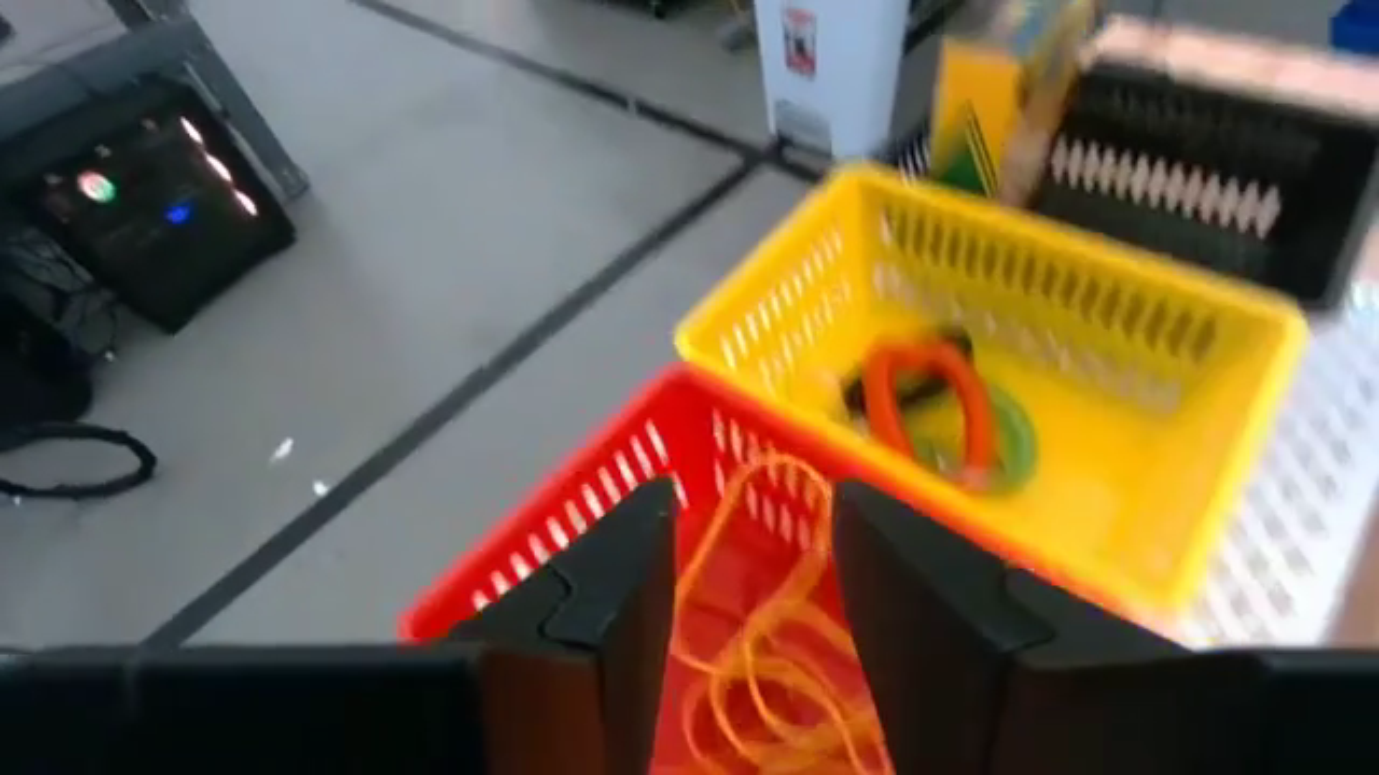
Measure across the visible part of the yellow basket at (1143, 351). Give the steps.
True size ~ 15.5 cm
Edge pixels: (755, 252), (1246, 474)
Size in the image = sqrt((1246 - 755)**2 + (474 - 252)**2) = 539 px
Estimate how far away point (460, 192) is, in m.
2.123
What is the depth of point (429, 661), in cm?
3.5
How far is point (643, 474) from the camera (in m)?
0.225
